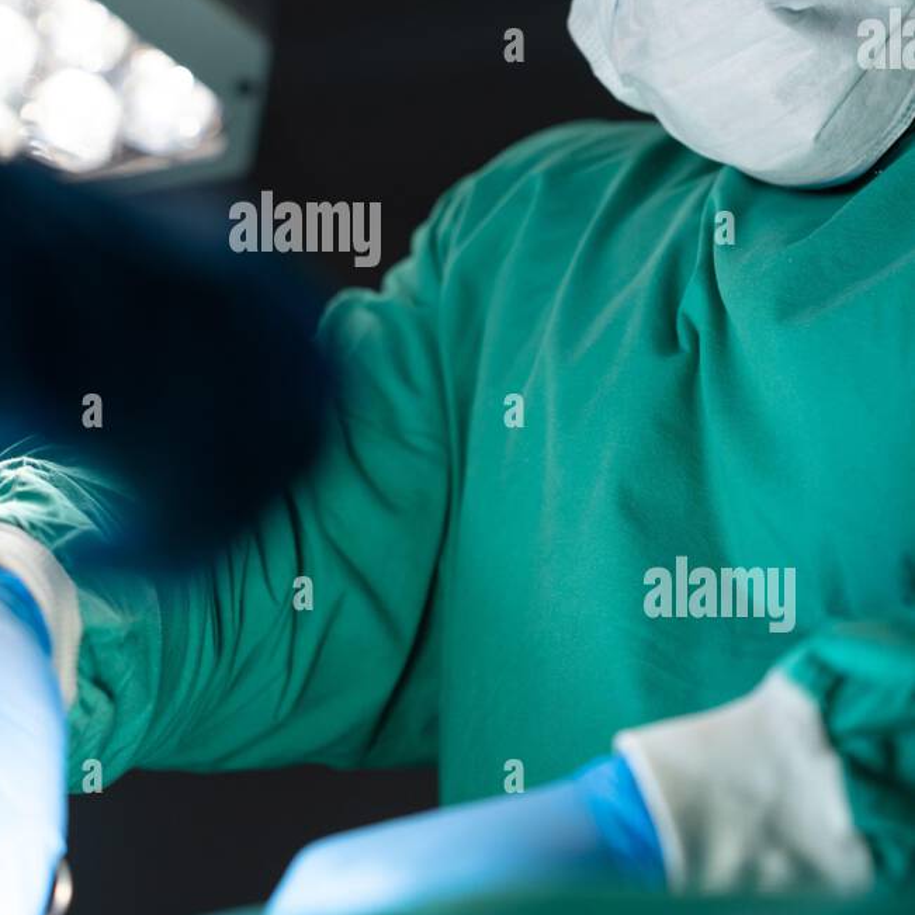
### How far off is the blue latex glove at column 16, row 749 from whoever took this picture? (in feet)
4.7

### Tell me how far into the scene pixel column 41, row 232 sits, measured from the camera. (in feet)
4.9

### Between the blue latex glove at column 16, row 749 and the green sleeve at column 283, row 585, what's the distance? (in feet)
0.8

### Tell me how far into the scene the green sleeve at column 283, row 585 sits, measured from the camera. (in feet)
5.4

